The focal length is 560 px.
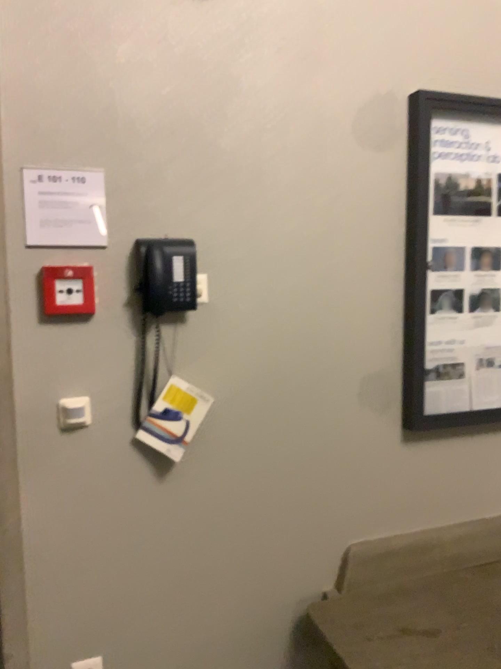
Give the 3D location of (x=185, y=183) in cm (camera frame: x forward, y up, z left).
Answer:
(167, 43, 19)

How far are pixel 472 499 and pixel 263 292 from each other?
1.16 m

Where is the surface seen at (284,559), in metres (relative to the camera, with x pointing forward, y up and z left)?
(1.88, -0.77, -0.12)

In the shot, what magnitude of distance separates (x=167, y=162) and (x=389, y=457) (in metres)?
1.24

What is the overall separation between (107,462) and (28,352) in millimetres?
392

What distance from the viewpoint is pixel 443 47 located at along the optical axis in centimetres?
192

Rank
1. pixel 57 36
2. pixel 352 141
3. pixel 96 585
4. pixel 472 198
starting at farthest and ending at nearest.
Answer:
1. pixel 472 198
2. pixel 352 141
3. pixel 96 585
4. pixel 57 36

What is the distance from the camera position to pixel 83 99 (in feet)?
5.10

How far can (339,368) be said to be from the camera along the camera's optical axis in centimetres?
189

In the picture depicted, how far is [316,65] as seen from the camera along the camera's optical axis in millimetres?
1771

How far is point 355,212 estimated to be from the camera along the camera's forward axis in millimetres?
1864

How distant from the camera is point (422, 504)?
2.06 metres

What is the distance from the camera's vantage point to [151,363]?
167 centimetres

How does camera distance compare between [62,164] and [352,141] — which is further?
[352,141]

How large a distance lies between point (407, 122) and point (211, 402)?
3.68ft

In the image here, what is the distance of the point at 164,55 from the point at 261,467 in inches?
50.7

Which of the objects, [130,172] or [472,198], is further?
[472,198]

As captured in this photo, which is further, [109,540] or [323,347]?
[323,347]

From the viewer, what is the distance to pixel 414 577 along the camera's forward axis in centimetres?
197

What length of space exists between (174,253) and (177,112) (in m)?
0.42

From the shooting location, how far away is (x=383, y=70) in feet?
6.07

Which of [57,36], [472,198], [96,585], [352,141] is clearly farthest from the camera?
[472,198]

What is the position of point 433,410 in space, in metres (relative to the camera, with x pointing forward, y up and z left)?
(2.03, -0.30, -0.66)
